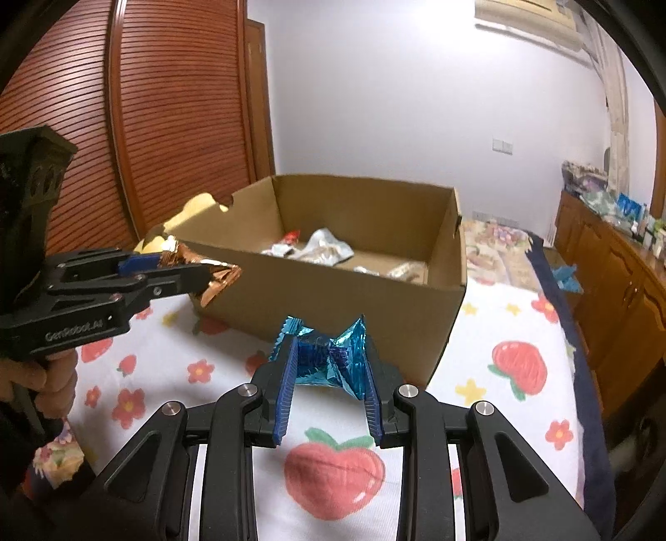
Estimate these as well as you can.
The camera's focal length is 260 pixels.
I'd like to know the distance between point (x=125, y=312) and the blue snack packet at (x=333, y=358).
103mm.

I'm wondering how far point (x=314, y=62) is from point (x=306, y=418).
2321mm.

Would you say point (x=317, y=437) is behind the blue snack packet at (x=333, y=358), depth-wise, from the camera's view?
Yes.

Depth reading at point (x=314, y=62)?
1564mm.

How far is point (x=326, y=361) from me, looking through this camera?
119mm.

